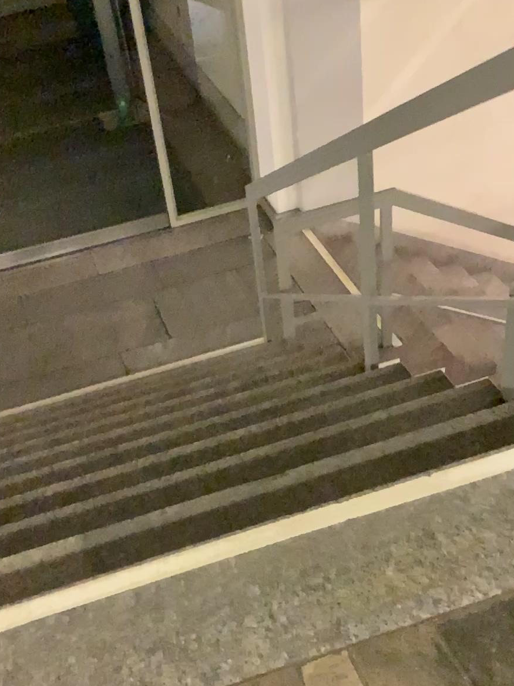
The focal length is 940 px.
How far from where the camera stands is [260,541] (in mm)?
1777

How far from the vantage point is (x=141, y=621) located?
167 cm

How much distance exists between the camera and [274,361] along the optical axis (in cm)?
405

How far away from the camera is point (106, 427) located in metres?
3.38

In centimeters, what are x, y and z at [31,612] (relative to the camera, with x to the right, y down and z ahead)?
(-42, 50, 170)

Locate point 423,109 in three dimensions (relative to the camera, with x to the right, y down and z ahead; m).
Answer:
(0.41, -0.57, 2.36)

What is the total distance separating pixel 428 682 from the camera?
1497 millimetres

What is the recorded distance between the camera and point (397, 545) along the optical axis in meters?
1.74

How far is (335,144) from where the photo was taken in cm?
287

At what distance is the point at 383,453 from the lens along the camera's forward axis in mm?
2190

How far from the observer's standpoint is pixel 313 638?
1.59 meters

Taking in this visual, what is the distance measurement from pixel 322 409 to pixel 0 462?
1175 mm

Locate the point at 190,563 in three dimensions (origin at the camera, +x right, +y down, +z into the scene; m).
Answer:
(-0.13, 0.42, 1.74)
